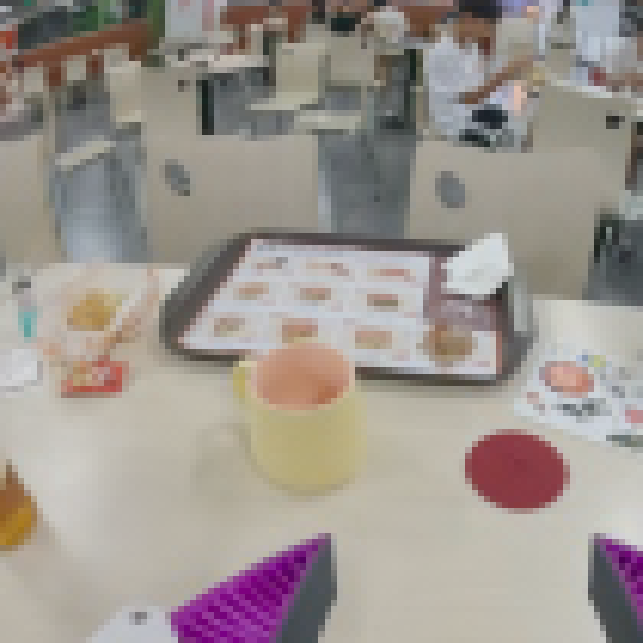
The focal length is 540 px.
Depth estimate for the spot at (364, 437), please.
a) 237.9 cm
b) 77.4 cm
c) 44.2 cm
d) 135.7 cm
Answer: c)
Depth of the red coaster near (517, 468) from the viewer?
a) 42.8 cm
b) 73.0 cm
Answer: a)
How far off is the red coaster near (517, 468) from the spot at (364, 437)?
a) 13.6 cm
b) 24.1 cm
c) 7.6 cm
d) 43.0 cm
Answer: a)
depth check: the spot at (627, 70) vs the spot at (413, 456), which is farther
a) the spot at (413, 456)
b) the spot at (627, 70)
Answer: b)
What distance is the spot at (523, 168) from the camera at?
a) 85.1 cm
b) 119.3 cm
Answer: a)
Where along the depth axis is the spot at (168, 419), counting from the camera?
a) 8.8 cm
b) 28.5 cm
c) 51.4 cm
d) 15.8 cm
Answer: c)
Say how far the spot at (627, 70) is from the spot at (523, 168).
a) 142.3 cm
b) 96.2 cm
c) 210.5 cm
Answer: c)
